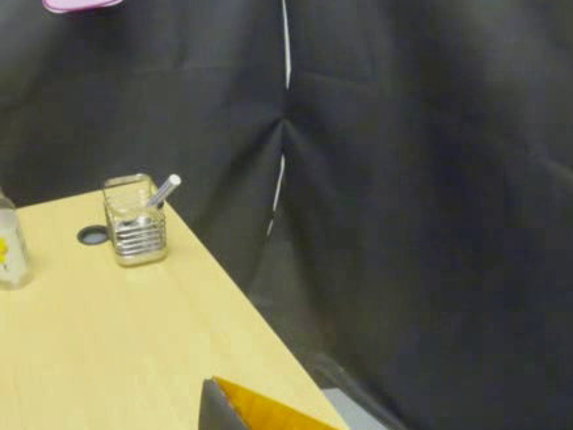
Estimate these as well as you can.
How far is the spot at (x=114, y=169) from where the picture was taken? Approximately 81.5 cm.
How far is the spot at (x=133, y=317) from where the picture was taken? Approximately 45.8 cm.
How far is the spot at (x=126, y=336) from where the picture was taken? Approximately 42.9 cm.
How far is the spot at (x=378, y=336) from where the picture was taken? Approximately 96.7 cm.
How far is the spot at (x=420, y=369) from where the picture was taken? Approximately 88.4 cm.
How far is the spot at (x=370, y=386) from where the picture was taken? Approximately 100.3 cm.
